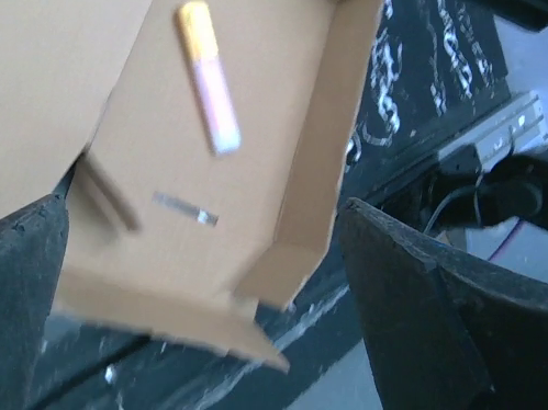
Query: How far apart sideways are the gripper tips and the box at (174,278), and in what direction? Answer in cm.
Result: 2.3 centimetres to the left, approximately.
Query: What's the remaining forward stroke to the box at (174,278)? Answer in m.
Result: 0.070 metres from the fingertips.
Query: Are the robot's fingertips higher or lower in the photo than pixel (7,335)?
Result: The robot's fingertips are higher in the photo.
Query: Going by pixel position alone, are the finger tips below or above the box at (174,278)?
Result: In the picture, the finger tips are above the box at (174,278).
